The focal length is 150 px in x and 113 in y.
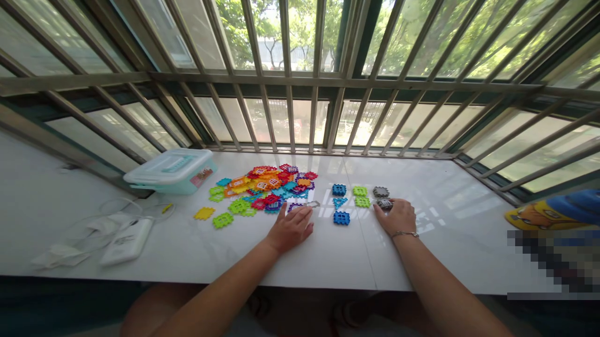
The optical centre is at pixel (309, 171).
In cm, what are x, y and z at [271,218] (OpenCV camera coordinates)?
(-12.9, 21.1, 49.1)

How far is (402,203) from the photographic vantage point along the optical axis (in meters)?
0.476

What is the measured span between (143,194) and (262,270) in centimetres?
59.1

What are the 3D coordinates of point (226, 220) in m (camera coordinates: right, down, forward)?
(-0.268, 0.215, 0.471)

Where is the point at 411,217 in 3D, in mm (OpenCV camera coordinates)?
(314, 190, 446)

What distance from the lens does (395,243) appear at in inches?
16.19

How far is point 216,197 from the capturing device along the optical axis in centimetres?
55.1

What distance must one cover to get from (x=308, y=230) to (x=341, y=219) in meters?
0.127

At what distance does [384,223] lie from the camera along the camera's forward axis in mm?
460

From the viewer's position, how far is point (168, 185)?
1.576 ft

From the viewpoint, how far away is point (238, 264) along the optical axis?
0.319m

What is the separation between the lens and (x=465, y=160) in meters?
0.784

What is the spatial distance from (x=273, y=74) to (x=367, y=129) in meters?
5.359

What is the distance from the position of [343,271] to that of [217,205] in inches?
19.02

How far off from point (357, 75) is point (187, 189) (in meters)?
0.840

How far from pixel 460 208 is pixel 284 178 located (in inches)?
40.59

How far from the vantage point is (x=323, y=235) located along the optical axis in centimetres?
44.5

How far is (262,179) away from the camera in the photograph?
59.6 centimetres
